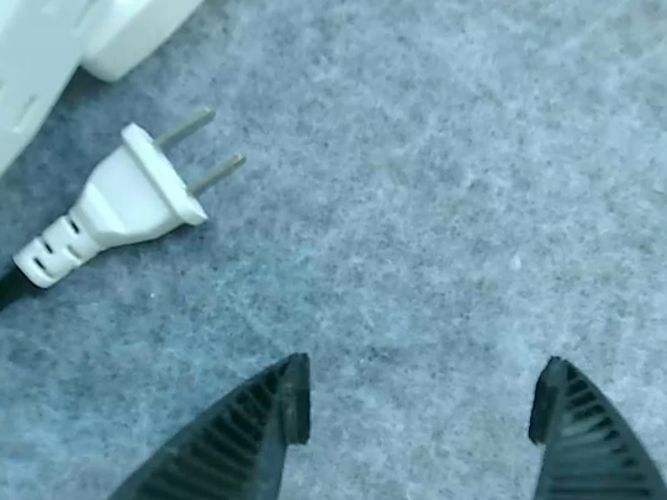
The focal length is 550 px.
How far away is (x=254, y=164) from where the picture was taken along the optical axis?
0.13 meters

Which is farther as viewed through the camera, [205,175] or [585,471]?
[205,175]

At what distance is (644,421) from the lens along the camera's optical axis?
133 mm

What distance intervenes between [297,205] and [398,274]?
29 mm

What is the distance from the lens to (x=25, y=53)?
3.71 inches

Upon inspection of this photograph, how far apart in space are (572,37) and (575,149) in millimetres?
29

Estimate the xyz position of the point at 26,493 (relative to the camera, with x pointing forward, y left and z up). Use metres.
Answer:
(0.123, 0.067, -0.053)

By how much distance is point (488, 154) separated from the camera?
135 mm

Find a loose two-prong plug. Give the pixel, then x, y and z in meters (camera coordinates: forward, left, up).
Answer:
(133, 196), at (0.120, 0.042, 0.011)

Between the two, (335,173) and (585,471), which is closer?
(585,471)

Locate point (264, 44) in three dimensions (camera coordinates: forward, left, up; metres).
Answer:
(0.134, 0.016, 0.048)

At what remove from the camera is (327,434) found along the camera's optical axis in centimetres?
12.8

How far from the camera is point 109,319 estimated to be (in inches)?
4.99

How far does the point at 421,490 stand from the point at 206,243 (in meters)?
0.08

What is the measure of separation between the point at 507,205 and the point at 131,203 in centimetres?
8.6

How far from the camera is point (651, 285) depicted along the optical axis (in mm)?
135

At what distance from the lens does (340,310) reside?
130 mm

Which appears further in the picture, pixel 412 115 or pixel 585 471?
pixel 412 115
